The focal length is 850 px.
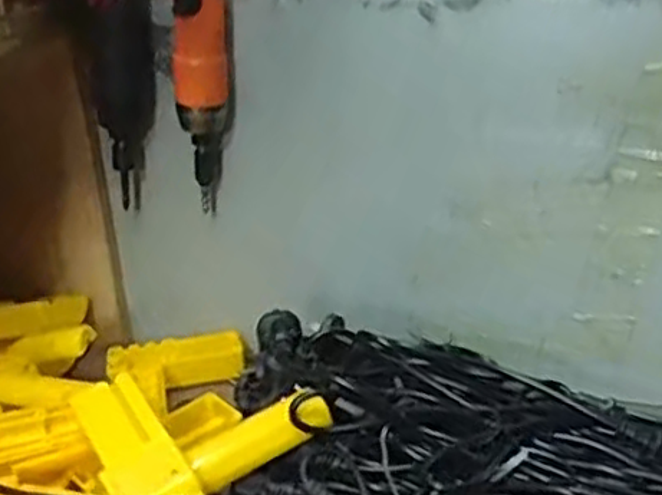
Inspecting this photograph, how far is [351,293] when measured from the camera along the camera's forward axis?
0.734 metres

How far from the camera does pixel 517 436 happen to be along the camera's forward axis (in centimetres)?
55.1

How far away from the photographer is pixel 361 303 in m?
0.733

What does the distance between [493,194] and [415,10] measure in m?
0.152

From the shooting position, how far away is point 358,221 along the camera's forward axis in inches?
28.21

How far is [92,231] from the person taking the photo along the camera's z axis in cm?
77.5

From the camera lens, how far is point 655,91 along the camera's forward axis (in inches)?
24.22

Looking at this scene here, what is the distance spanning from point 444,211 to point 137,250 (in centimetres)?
28.5

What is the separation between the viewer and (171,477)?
50.3 centimetres

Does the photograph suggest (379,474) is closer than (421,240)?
Yes

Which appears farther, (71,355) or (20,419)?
(71,355)

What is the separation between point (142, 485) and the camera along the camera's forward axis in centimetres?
50.2

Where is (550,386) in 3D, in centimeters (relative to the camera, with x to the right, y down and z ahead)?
(15.5, 9.8, 59.6)

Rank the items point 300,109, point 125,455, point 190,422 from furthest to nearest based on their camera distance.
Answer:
point 300,109
point 190,422
point 125,455

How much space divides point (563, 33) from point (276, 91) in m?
0.229

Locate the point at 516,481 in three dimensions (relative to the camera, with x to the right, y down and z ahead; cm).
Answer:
(11.6, 14.7, 53.2)

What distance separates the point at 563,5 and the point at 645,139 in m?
0.113

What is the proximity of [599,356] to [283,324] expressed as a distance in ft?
0.842

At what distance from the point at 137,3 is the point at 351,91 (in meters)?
0.184

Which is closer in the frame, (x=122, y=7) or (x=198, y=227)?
(x=122, y=7)

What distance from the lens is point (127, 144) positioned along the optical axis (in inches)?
27.81

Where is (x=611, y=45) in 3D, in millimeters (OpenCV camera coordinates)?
(195, -141, 585)

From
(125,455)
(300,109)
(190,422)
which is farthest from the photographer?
(300,109)
